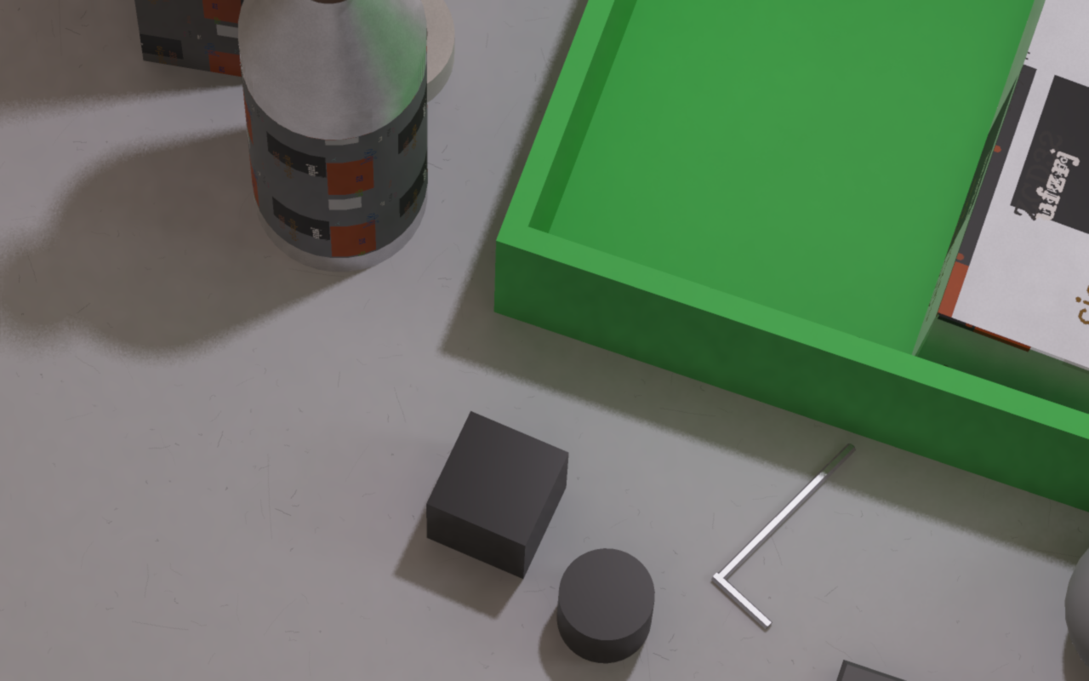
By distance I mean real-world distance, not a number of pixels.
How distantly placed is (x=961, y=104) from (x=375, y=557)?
0.302 metres

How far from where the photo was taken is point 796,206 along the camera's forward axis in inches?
72.45

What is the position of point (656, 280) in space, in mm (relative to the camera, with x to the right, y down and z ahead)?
(42, -23, 1750)

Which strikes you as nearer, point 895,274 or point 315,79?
point 315,79

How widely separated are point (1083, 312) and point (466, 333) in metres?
0.246

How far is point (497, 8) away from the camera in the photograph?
1872mm

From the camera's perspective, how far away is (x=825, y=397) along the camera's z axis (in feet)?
5.856

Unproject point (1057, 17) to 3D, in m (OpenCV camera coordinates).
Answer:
(0.198, -0.125, 1.785)

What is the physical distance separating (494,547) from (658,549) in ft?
0.223

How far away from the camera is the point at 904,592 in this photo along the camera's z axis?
5.863 ft

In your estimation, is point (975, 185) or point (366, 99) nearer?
point (366, 99)

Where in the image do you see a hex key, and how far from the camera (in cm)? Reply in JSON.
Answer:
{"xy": [768, 531], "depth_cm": 179.1}

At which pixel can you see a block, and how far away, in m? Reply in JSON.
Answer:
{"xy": [497, 495], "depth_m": 1.754}

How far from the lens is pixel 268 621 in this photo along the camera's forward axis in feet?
5.831

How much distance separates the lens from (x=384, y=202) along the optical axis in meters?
1.776

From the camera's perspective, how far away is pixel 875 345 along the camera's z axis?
174.3cm

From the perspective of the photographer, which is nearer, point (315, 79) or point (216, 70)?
point (315, 79)

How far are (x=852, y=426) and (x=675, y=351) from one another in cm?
7.6

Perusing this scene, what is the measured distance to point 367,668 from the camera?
5.812 feet
